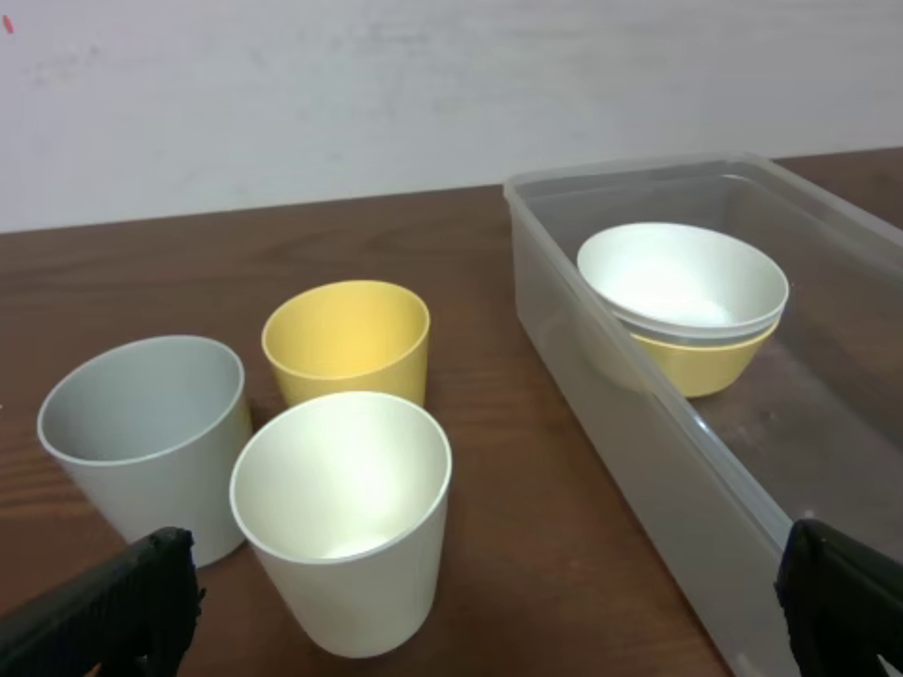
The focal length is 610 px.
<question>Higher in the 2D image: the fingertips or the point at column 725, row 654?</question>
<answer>The fingertips are higher in the 2D image.</answer>
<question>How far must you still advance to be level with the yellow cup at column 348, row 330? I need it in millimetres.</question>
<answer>About 215 millimetres.</answer>
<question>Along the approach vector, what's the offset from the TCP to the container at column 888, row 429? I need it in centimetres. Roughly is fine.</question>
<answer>It's 21 centimetres.</answer>
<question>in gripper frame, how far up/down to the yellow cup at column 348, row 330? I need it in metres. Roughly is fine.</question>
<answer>The gripper should go 0.06 metres down.</answer>
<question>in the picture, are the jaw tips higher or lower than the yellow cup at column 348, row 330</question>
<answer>In the picture, the jaw tips appear lower than the yellow cup at column 348, row 330.</answer>
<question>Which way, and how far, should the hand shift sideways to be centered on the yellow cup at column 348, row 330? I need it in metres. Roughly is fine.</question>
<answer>It comes to 0.07 metres left.</answer>
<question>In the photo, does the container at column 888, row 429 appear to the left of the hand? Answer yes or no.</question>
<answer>No.</answer>
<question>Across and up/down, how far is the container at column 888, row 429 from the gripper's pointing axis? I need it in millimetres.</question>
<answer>The gripper should go 231 millimetres right and 122 millimetres down.</answer>
